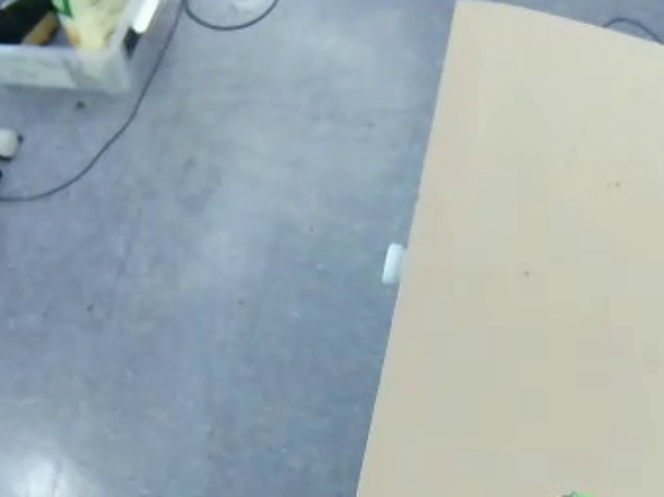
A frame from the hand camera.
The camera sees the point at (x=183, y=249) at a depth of 1.48 meters.
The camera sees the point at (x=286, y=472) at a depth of 1.28 meters.
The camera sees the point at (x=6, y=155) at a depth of 1.60 meters.
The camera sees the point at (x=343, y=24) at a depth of 1.70 meters.
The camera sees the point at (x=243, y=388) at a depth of 1.35 meters.
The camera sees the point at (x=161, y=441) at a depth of 1.32 meters.
